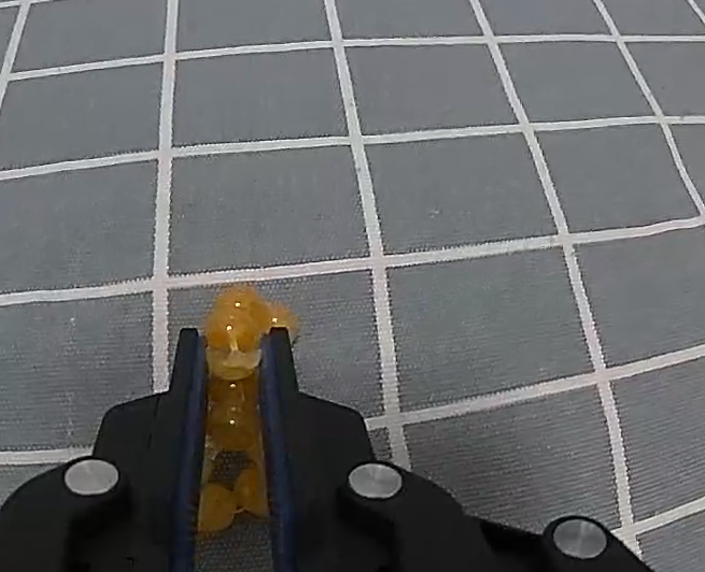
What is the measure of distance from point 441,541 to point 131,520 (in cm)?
3.7

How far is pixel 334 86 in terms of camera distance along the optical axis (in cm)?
17.8

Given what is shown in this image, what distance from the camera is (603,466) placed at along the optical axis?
5.41 inches

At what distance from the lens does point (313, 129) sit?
0.170 metres

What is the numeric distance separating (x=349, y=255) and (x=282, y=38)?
7.5 cm

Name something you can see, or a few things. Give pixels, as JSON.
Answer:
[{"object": "yellow bead bracelet", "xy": [237, 333]}]

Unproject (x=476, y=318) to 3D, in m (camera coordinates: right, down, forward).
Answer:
(0.028, 0.008, 0.150)

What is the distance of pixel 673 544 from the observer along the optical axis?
13.1 cm

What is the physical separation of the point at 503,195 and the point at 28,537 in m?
0.136

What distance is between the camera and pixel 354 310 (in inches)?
5.79

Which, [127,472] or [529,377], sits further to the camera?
[529,377]

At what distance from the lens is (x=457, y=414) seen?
139 millimetres

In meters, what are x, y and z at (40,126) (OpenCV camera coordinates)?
(-0.082, -0.041, 0.159)

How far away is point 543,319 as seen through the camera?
0.152 meters

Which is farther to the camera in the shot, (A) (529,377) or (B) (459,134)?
(B) (459,134)

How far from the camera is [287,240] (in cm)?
15.3

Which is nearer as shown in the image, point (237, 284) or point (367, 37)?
point (237, 284)

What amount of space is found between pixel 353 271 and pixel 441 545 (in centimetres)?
8.5
